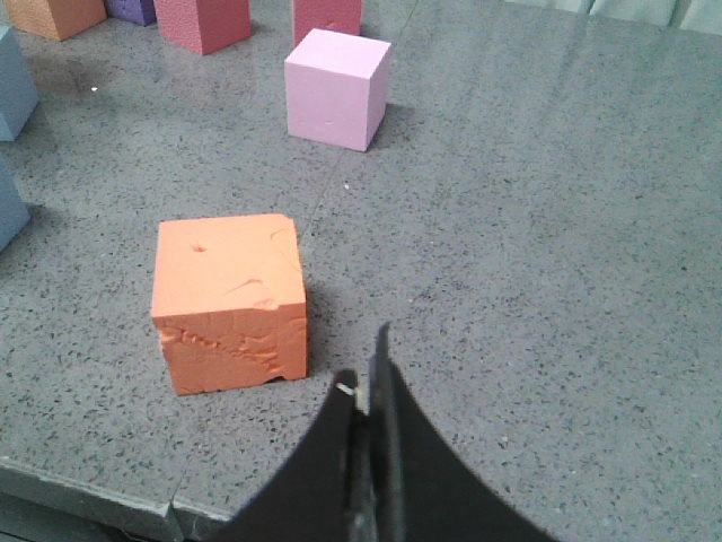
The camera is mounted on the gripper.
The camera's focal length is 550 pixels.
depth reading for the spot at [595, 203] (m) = 0.395
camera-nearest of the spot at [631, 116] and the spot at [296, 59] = spot at [296, 59]
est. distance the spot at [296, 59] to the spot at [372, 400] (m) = 0.340
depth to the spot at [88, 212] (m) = 0.355
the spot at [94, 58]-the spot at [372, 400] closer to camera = spot at [372, 400]
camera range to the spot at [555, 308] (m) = 0.322
